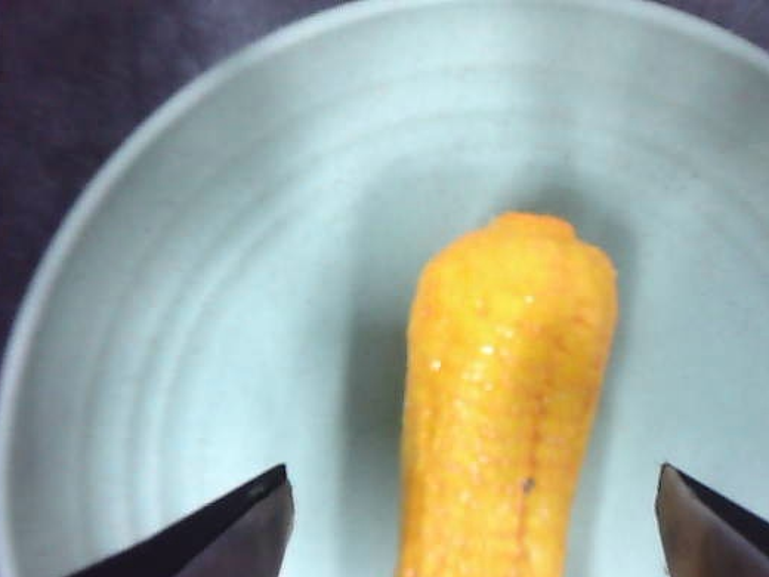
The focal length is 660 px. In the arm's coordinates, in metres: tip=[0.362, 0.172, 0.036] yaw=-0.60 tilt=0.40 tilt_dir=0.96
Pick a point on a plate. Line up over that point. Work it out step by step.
Plate: at (170, 296)
Going straight down, the gripper lands at: (475, 481)
Error right in the picture ≈ -0.066 m
Error up in the picture ≈ 0.037 m
Picture right, in the arm's axes = (cos(yaw), sin(yaw)) = (cos(-0.60), sin(-0.60)) = (0.825, -0.565)
Picture up, in the arm's axes = (-sin(yaw), cos(yaw)) = (0.565, 0.825)
Move = error right × picture right + error up × picture up = -0.066 × (0.825, -0.565) + 0.037 × (0.565, 0.825) = (-0.034, 0.068) m
New position = tip + move = (0.362, 0.172) + (-0.034, 0.068) = (0.328, 0.240) m
Distance to move = √((-0.034)² + 0.068²) = 0.076 m
Already lined up (within 0.02 m)? 0.076 ≥ 0.02, so no
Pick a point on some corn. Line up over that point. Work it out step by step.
Corn: at (502, 446)
Going straight down, the gripper lands at: (475, 481)
Error right in the picture ≈ 0.005 m
Error up in the picture ≈ 0.009 m
Picture right, in the arm's axes = (cos(yaw), sin(yaw)) = (cos(-0.60), sin(-0.60)) = (0.825, -0.565)
Picture up, in the arm's axes = (-sin(yaw), cos(yaw)) = (0.565, 0.825)
Move = error right × picture right + error up × picture up = 0.005 × (0.825, -0.565) + 0.009 × (0.565, 0.825) = (0.009, 0.005) m
New position = tip + move = (0.362, 0.172) + (0.009, 0.005) = (0.371, 0.177) m
Distance to move = √(0.009² + 0.005²) = 0.010 m
Already lined up (within 0.02 m)? 0.010 < 0.02, so yes
